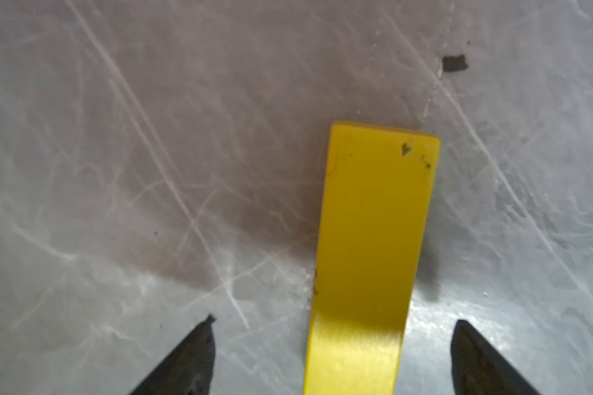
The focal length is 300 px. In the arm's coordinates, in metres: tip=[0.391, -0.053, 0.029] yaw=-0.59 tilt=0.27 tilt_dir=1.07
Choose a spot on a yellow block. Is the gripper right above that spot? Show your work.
Yellow block: pixel (373, 257)
Where the gripper would land: (335, 337)
Error right in the picture ≈ 0.011 m
Error up in the picture ≈ 0.027 m
Picture right, in the arm's axes = (cos(yaw), sin(yaw)) = (cos(-0.59), sin(-0.59)) = (0.831, -0.556)
Picture up, in the arm's axes = (-sin(yaw), cos(yaw)) = (0.556, 0.831)
Move = error right × picture right + error up × picture up = 0.011 × (0.831, -0.556) + 0.027 × (0.556, 0.831) = (0.024, 0.016) m
Target = tip + move = (0.391, -0.053) + (0.024, 0.016) = (0.415, -0.037) m
Length of the move = √(0.024² + 0.016²) = 0.029 m
Lined up (within 0.02 m)? 0.029 ≥ 0.02, so no
